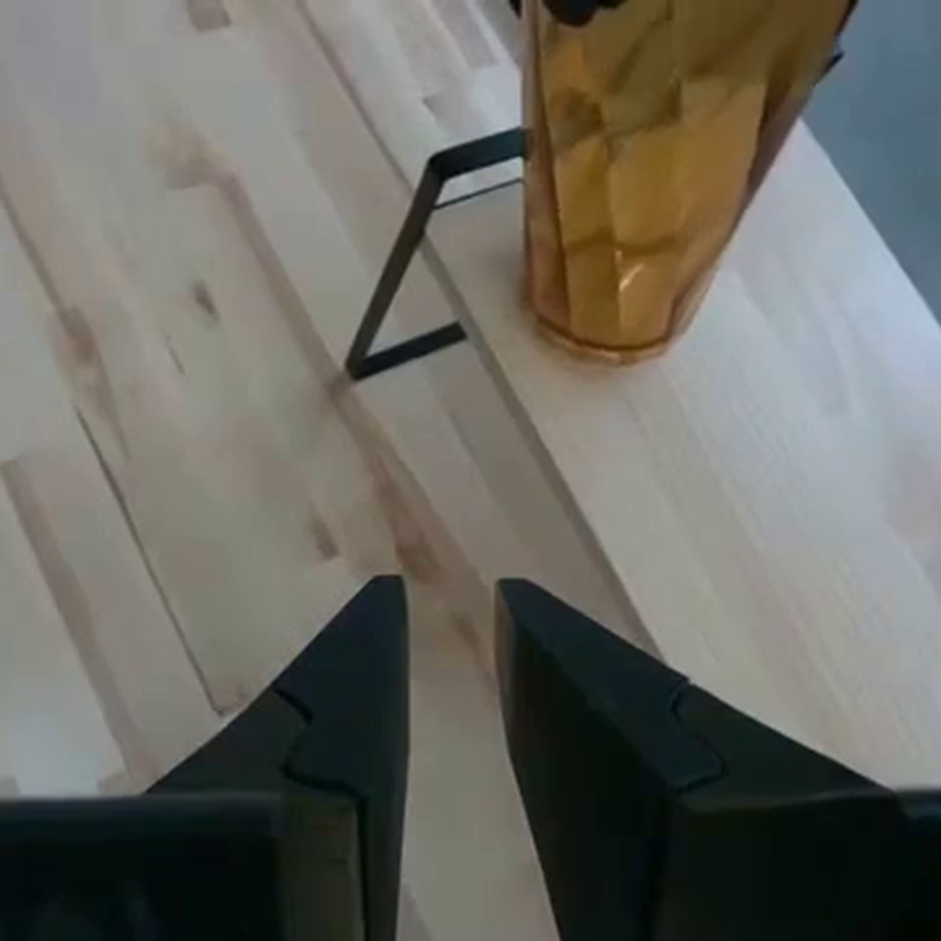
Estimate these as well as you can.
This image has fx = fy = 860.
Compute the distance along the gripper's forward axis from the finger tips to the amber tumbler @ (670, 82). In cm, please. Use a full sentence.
Along the gripper's pointing direction, the amber tumbler @ (670, 82) lies ahead of the fingertips by 15.0 cm.
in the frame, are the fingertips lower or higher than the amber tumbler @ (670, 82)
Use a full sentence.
The fingertips are lower in the frame.
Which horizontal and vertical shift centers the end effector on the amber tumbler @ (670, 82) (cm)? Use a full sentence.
To point right at the amber tumbler @ (670, 82), I need to shift 6.3 cm right and 7.2 cm up.
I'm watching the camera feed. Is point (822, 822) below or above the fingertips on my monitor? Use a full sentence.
In the frame, point (822, 822) is below the fingertips.
